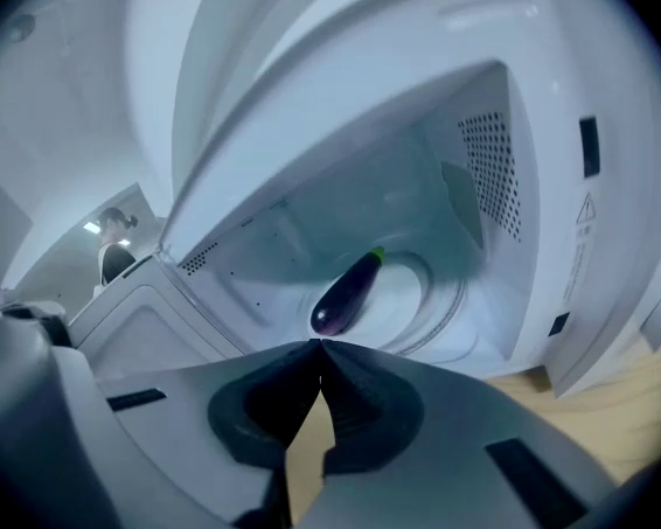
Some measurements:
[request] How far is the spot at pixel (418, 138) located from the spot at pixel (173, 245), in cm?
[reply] 32.7cm
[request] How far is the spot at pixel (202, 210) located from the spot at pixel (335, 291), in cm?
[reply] 15.8cm
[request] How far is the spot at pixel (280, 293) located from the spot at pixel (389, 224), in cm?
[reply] 23.1cm
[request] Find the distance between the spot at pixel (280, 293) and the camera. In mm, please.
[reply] 307mm
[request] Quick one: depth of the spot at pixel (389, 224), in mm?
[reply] 305mm
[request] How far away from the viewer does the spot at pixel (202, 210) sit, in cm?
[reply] 9.6cm
